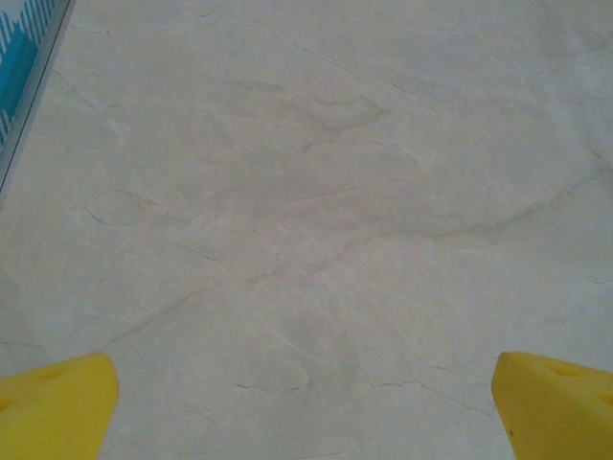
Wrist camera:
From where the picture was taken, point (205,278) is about 0.310 m away.
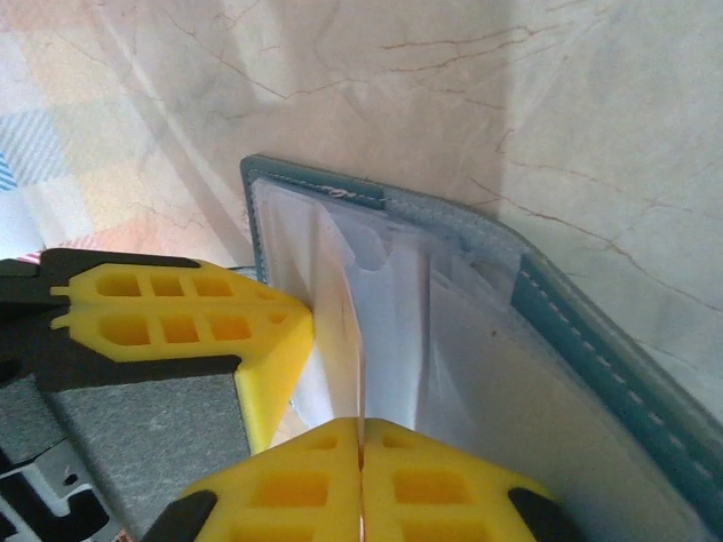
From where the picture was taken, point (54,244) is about 0.499 m away.
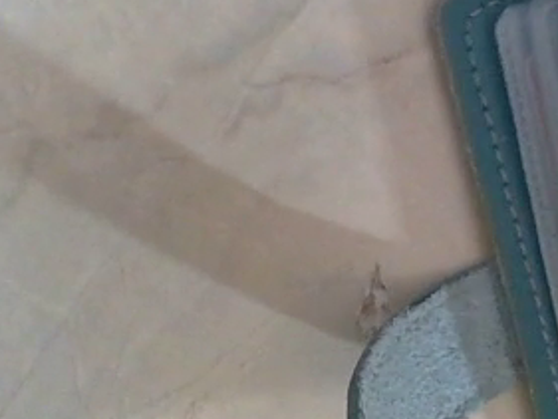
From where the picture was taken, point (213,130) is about 0.112 m away.
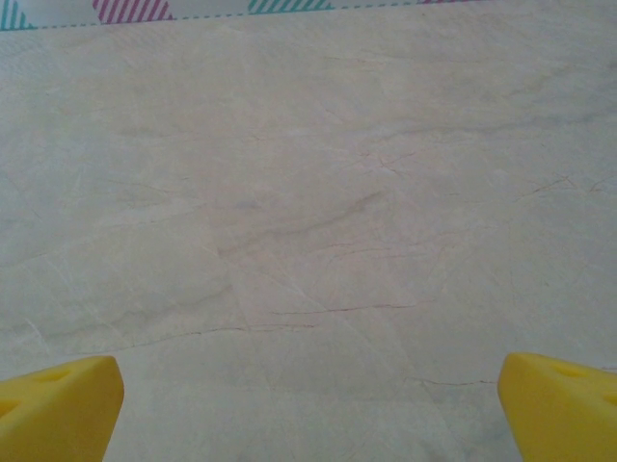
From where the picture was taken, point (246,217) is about 0.212 m away.
